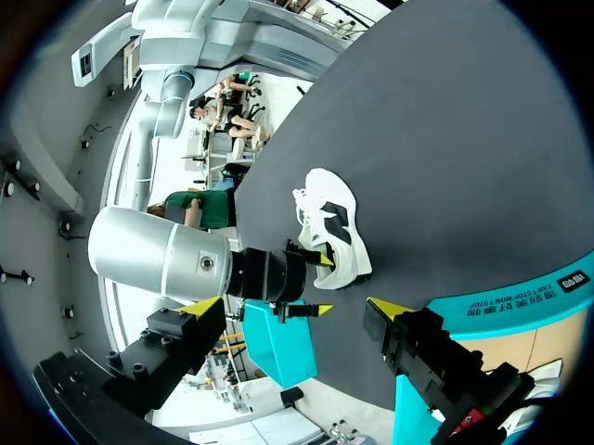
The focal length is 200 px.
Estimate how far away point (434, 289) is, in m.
0.266
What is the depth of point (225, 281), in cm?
21.7
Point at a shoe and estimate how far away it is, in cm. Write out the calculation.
Location: (325, 204)
Edges: (299, 235), (355, 221)
Span in the image = √((355 − 299)² + (235 − 221)²) = 58 px
Actual span ≈ 12.9 cm
Depth = focal length × actual span / span in the image = 200 × 12.9 / 58 = 44.5 cm
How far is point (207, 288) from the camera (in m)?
0.203
